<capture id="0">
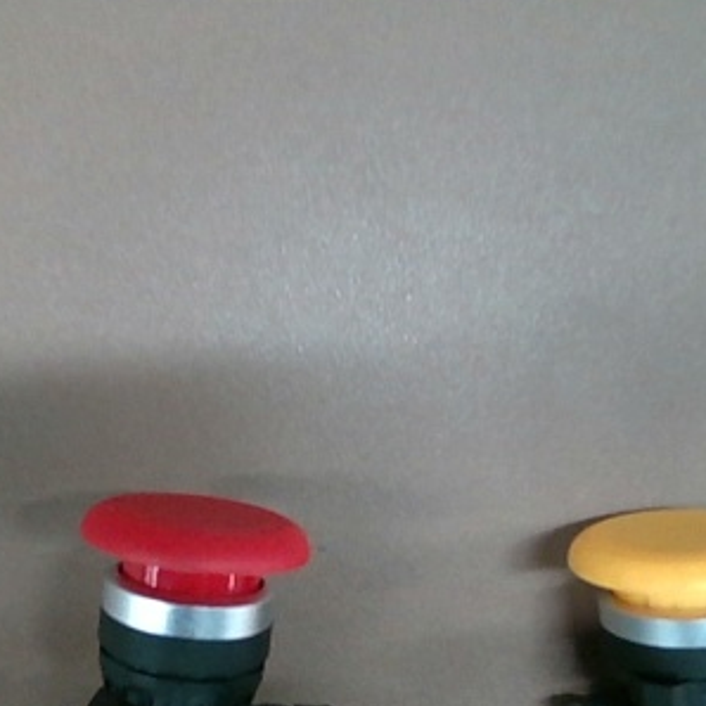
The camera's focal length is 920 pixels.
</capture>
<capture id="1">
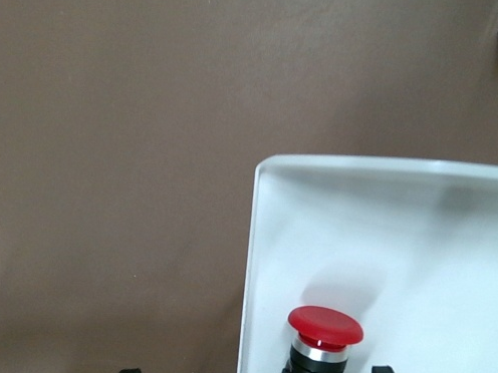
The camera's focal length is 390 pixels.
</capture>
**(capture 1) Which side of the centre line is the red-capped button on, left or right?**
right

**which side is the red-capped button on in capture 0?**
left

